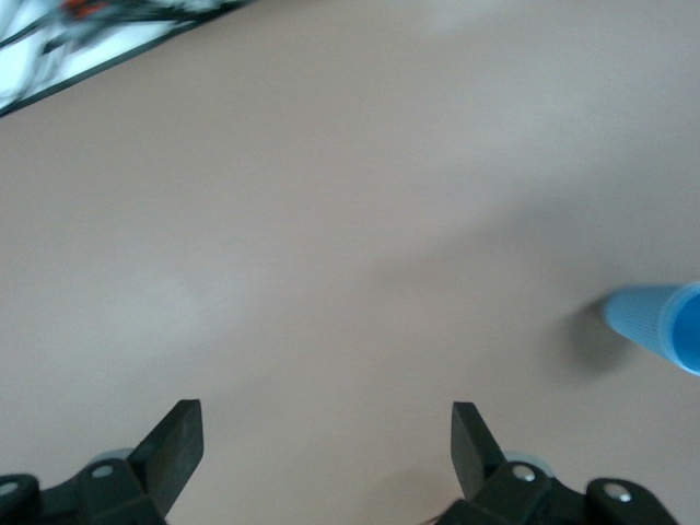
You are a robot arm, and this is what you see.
Which is closest to the camera between the standing blue cup seen at (x=657, y=328) and the point at (x=453, y=304)? standing blue cup seen at (x=657, y=328)
How much distance separates the camera from the point at (x=658, y=27), in metres? Number only. 0.457
Tell me the distance between the camera and the point at (x=325, y=59). (in metres) Number only. 0.451
Work out how far the point at (x=305, y=342) is from the camera's viewpoint. (in metres) Number only. 0.468
Estimate, in the real 3D scene, the distance from the standing blue cup seen at (x=657, y=328) to the point at (x=90, y=190). (in metres) Number only. 0.577
Distance of the point at (x=90, y=190) from the lens, in metres? Number only. 0.453
